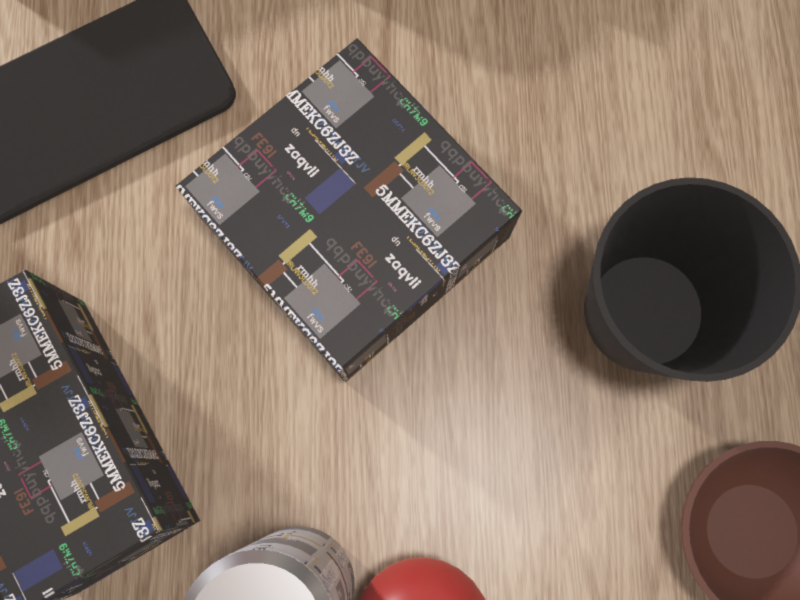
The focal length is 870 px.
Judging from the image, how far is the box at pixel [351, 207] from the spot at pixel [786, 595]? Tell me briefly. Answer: Estimated: 27.0 cm.
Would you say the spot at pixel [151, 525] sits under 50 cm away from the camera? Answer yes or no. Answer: Yes
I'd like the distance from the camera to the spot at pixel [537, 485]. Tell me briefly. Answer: About 42.2 cm.
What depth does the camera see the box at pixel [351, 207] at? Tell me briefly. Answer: Somewhere near 39.7 cm.
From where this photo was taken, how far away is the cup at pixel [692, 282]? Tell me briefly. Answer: Somewhere near 43.7 cm.
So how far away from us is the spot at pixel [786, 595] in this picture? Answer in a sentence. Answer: The depth is 40.2 cm.
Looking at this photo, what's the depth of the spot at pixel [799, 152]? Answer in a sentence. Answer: The depth is 45.6 cm.
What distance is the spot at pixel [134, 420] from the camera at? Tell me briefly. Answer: Somewhere near 40.3 cm.
